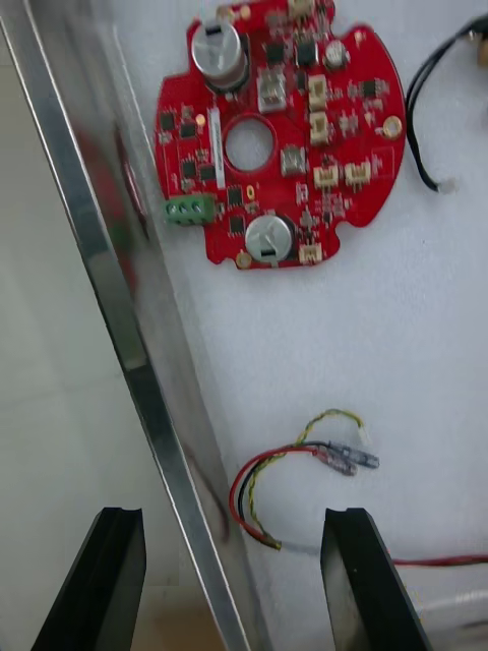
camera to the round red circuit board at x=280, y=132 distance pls 5.6 inches.
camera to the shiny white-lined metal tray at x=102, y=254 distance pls 5.4 inches.
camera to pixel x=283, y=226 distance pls 5.3 inches.
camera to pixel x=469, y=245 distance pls 6.3 inches.
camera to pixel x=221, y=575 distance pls 6.5 inches.
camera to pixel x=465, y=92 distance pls 5.8 inches.
